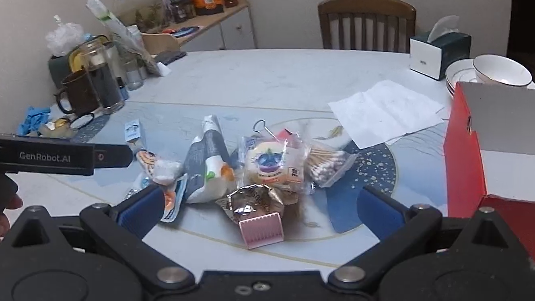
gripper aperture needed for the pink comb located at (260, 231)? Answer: That'd be about 44mm.
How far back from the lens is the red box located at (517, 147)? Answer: It's 329mm away.
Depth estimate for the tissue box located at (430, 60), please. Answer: Estimated at 554mm.
